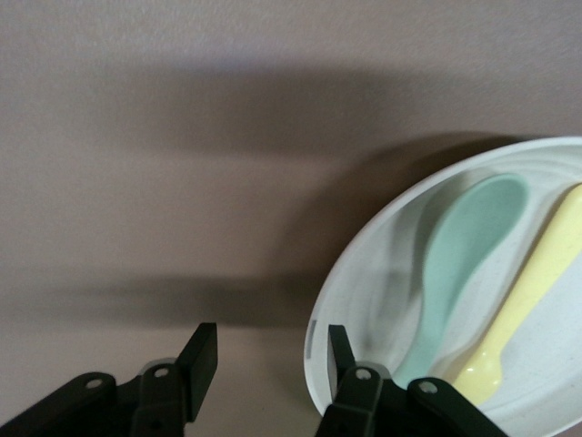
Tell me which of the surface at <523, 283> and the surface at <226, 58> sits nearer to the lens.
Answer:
the surface at <226, 58>
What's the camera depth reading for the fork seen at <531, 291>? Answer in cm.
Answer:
~18.3 centimetres
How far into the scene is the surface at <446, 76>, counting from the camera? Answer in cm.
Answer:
~14.1 centimetres
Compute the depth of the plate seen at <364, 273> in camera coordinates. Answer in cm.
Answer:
~17.3 centimetres
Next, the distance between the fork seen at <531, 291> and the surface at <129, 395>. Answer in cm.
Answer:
~19.1 centimetres
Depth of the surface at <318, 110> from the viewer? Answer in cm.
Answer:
~14.2 centimetres
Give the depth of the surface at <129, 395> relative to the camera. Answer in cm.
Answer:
~11.0 centimetres
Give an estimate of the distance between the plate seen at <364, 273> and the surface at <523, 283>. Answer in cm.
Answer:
~8.5 centimetres
